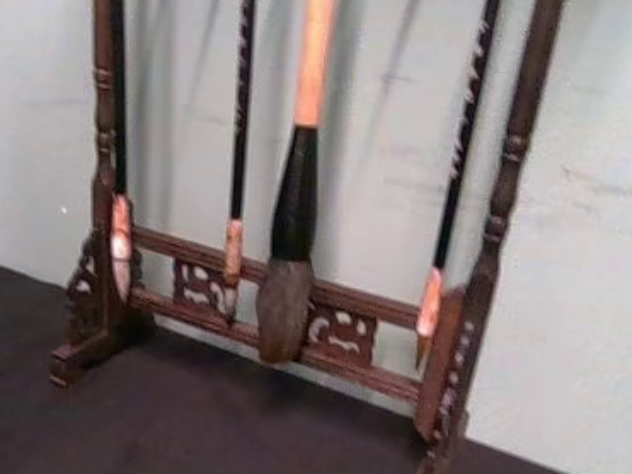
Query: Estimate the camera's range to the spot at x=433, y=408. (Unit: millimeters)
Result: Roughly 374 mm.
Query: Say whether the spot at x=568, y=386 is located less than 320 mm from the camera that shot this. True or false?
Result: false
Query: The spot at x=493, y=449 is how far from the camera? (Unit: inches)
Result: Roughly 17.1 in from the viewpoint.
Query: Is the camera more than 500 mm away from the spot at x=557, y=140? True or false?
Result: false
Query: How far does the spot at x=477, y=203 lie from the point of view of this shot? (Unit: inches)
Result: It's 15.7 in away.
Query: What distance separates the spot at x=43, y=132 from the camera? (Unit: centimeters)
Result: About 54.4 cm.
